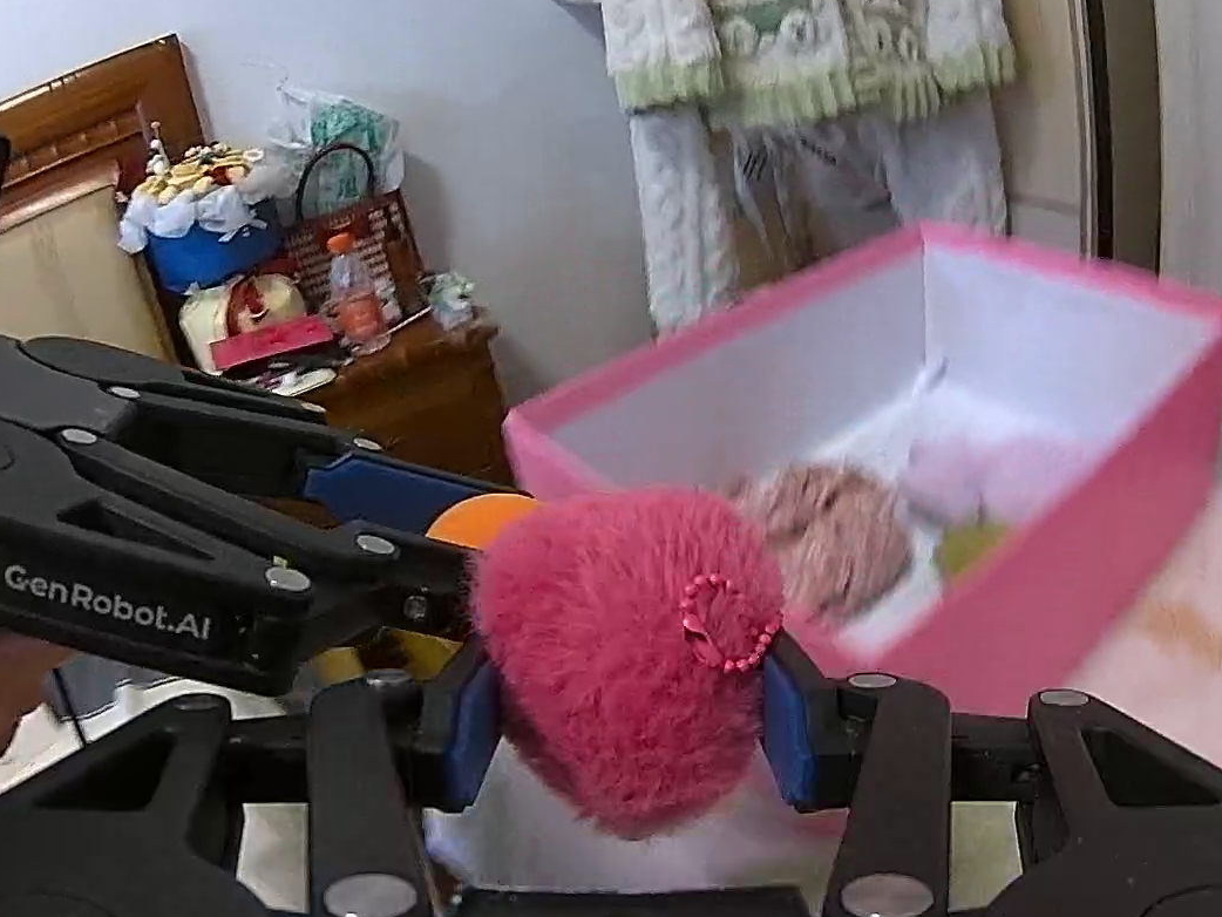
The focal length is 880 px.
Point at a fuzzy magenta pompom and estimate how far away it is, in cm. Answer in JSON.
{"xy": [622, 705], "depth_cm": 11.8}
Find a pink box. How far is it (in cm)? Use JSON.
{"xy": [928, 330], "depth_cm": 51.3}
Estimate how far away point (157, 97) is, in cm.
116.8
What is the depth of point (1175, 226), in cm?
90.5
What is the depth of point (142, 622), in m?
0.108
